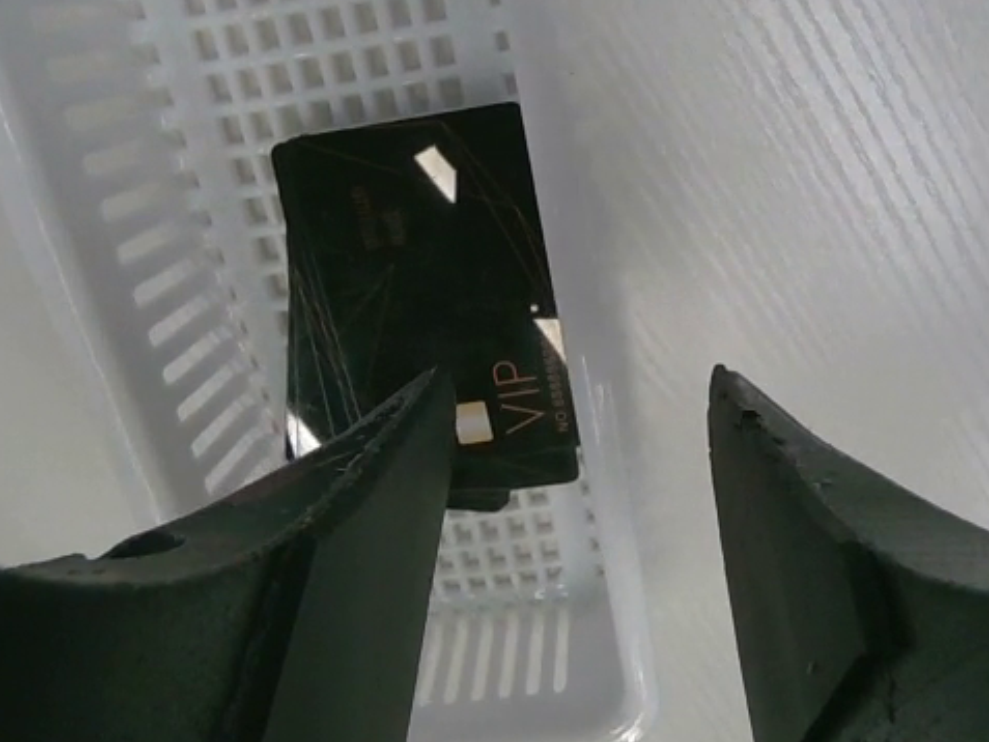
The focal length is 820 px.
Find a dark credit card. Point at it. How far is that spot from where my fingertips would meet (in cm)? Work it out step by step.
Where the fingertips would meet: pixel (580, 387), depth ~ 14.9 cm
Dark credit card: pixel (419, 270), depth ~ 18.9 cm
Ahead = object depth - fingertip depth = 18.9 - 14.9 = 4.0 cm
Right of the fingertips ~ -3.8 cm
Down from the fingertips ~ -2.2 cm
Distance = sqrt(ahead**2 + right**2 + down**2) = sqrt(4.0**2 + (-3.8)**2 + (-2.2)**2) = 5.9 cm
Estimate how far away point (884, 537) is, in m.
0.076
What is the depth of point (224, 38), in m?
0.183
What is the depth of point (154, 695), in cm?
5.1
